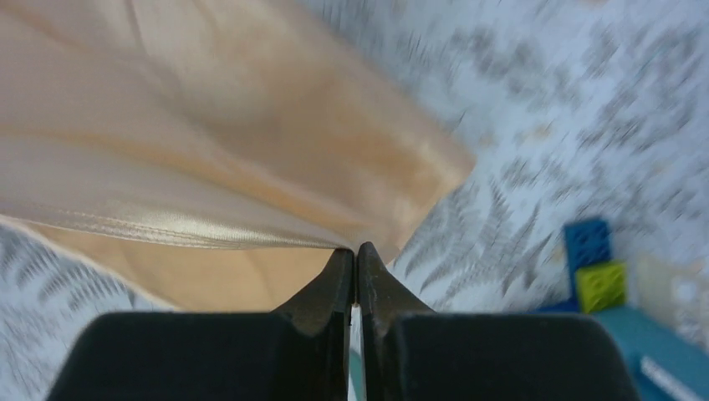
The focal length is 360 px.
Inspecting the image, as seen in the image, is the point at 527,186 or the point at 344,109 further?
the point at 527,186

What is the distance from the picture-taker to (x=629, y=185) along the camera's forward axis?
270 mm

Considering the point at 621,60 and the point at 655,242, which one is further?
the point at 655,242

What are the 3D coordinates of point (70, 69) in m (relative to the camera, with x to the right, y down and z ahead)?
(-0.186, -0.087, 0.231)

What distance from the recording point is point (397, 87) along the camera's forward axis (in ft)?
0.802

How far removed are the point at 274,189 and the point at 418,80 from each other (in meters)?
0.122

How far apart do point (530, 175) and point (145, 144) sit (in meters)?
0.270

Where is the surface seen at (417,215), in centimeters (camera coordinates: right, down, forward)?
(4.3, 0.8, 26.4)

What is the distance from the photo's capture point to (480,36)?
0.788ft

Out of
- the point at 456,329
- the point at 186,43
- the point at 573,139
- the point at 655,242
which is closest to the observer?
the point at 456,329

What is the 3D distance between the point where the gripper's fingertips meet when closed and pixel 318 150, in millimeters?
119

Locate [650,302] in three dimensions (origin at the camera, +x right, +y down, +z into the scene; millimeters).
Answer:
(211, 71, 258)

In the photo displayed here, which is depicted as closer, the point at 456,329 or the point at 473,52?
the point at 456,329

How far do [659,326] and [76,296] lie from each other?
1.351 feet

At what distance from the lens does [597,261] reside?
0.271 metres

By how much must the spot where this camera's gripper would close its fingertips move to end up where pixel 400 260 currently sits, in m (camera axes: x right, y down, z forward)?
(0.033, 0.024, 0.125)

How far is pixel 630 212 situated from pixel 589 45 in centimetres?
13.0

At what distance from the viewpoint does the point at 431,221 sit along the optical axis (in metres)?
0.268

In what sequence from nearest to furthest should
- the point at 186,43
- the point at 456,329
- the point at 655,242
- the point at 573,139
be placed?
the point at 456,329 → the point at 186,43 → the point at 573,139 → the point at 655,242

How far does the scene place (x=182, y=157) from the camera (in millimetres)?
242

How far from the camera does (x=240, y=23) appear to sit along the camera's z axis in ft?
0.751

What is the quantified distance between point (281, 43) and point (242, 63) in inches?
1.14

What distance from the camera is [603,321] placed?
259 mm

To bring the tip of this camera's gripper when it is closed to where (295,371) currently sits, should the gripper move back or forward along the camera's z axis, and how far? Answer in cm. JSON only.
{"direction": "back", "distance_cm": 11.1}

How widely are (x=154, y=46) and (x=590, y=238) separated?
333mm

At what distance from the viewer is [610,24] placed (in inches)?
9.55

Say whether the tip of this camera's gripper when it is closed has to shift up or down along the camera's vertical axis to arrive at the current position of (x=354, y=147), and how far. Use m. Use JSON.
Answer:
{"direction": "up", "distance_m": 0.058}
